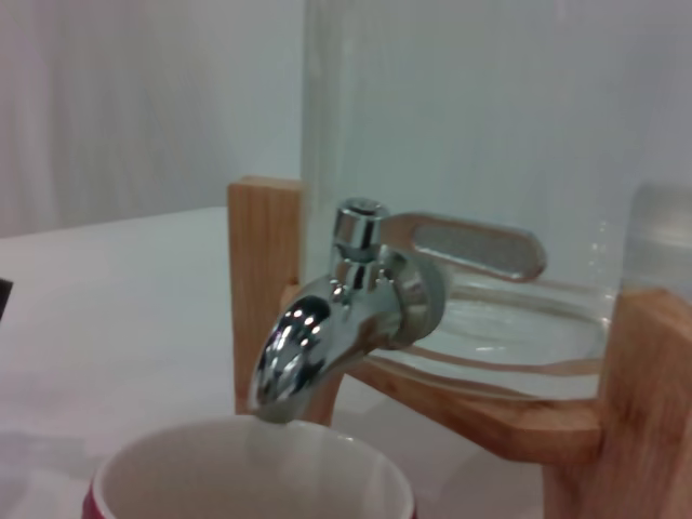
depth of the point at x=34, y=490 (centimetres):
32
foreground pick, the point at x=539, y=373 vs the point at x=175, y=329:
point at x=539, y=373
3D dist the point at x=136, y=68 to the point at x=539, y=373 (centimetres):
73
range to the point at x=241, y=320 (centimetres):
28
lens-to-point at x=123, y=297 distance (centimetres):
52
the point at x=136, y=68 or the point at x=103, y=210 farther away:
point at x=103, y=210
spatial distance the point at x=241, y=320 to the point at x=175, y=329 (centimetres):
22
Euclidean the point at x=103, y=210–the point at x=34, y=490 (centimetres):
68
